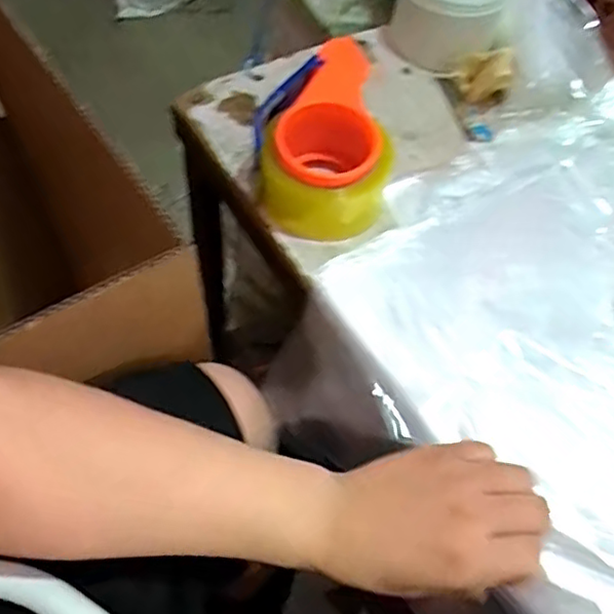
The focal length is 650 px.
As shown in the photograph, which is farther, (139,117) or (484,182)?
(139,117)

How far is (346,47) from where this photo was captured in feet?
1.73

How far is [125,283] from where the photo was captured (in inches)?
15.83

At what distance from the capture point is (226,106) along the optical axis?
601 mm

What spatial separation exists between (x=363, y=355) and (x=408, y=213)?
13.7 centimetres

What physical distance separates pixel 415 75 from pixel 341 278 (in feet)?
0.90

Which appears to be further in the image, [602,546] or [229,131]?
[229,131]

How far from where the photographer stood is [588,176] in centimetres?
54.0

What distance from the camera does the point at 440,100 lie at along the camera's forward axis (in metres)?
0.62

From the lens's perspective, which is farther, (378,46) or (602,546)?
(378,46)

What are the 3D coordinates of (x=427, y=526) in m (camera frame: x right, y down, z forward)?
(0.068, 0.123, 0.364)

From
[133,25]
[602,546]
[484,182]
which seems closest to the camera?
[602,546]

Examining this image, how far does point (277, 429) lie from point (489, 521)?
165mm

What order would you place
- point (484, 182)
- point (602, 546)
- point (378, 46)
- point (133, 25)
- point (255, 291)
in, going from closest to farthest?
point (602, 546) < point (484, 182) < point (378, 46) < point (255, 291) < point (133, 25)

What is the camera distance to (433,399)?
0.44 meters

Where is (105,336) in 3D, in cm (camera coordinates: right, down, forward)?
(-13.2, 1.9, 42.4)

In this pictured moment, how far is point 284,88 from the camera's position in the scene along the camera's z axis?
0.50 metres

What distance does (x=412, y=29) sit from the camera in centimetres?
64.9

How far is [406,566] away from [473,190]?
31.8cm

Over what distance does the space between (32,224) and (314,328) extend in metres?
0.74

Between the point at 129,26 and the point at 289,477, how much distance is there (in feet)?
5.50

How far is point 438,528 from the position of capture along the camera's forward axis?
36.3cm

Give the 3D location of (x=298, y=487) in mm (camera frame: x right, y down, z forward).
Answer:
(-5, 100, 361)
